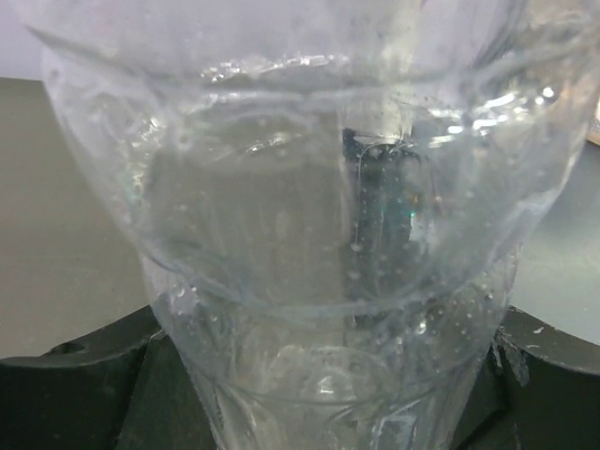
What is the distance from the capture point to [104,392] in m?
0.066

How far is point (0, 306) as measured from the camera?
1.619ft

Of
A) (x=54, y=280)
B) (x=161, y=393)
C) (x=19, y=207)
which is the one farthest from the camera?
(x=19, y=207)

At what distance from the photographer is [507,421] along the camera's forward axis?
0.080 metres

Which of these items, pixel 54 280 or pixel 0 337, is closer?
pixel 0 337

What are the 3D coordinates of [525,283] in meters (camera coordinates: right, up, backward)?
(0.300, -0.077, -0.561)

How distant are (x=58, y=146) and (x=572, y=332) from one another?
2.510 feet

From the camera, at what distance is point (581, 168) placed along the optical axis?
745mm

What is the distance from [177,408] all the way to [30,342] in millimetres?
459

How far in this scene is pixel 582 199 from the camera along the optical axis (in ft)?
2.252

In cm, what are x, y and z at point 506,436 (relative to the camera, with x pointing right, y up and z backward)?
(3.9, -4.0, -8.0)

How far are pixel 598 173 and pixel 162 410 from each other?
0.868 meters

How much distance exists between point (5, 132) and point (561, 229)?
0.870m

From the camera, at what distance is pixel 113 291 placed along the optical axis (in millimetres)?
515

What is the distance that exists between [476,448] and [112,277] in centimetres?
50.6

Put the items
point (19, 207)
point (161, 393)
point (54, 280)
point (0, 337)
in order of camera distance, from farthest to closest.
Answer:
1. point (19, 207)
2. point (54, 280)
3. point (0, 337)
4. point (161, 393)

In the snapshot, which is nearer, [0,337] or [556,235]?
[0,337]

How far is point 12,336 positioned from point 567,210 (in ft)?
2.492

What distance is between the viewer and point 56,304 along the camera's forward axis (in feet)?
1.639

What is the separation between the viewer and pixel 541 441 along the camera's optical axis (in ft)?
0.228

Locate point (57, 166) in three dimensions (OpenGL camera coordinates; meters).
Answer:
(-0.352, 0.085, -0.652)

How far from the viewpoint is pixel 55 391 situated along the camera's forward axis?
0.055 m
